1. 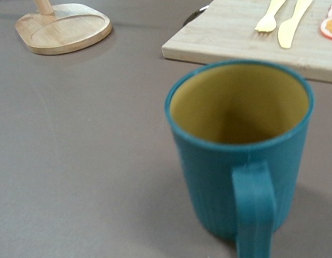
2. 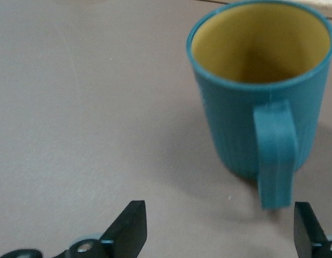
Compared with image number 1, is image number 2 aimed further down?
yes
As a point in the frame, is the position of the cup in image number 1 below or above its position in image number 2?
below
